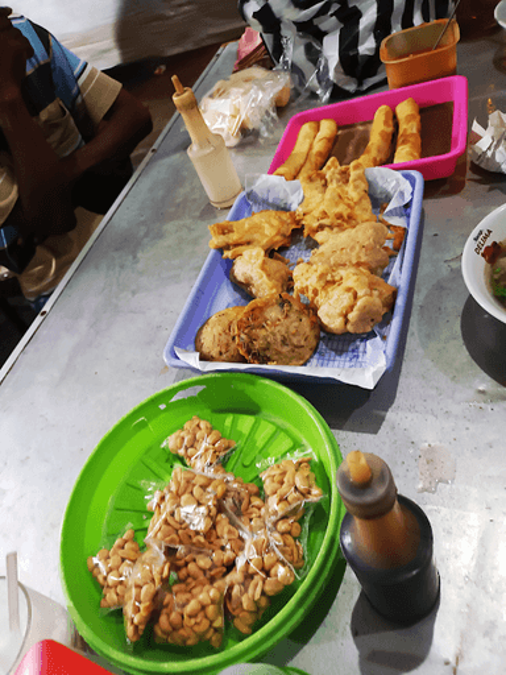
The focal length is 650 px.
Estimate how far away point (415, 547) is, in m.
0.477
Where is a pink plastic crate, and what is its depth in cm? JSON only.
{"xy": [393, 99], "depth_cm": 93.6}
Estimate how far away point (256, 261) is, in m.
0.765
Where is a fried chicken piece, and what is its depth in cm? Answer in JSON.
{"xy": [344, 295], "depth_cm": 68.4}
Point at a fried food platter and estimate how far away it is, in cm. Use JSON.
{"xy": [330, 348], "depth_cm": 70.3}
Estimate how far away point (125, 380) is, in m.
0.787
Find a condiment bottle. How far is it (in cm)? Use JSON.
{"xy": [386, 541], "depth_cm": 46.2}
